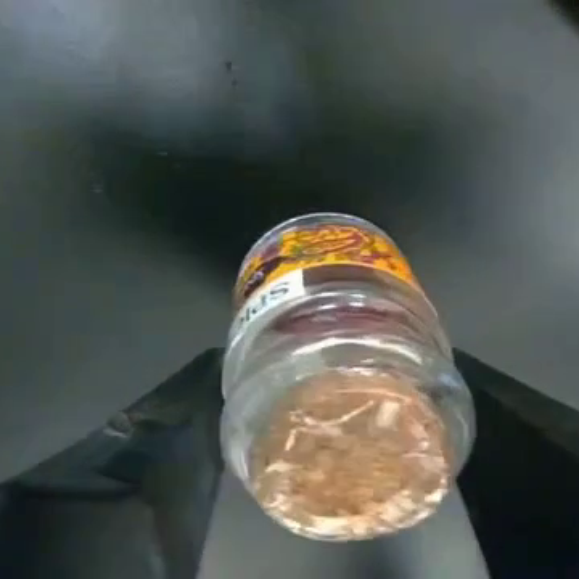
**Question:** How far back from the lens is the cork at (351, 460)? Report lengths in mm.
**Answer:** 75 mm.

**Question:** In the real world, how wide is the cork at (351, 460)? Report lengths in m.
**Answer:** Around 0.028 m across.

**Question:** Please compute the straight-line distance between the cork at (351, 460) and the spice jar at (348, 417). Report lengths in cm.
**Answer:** I get 0.8 cm.

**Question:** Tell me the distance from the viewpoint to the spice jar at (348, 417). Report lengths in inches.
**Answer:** It's 2.8 in away.

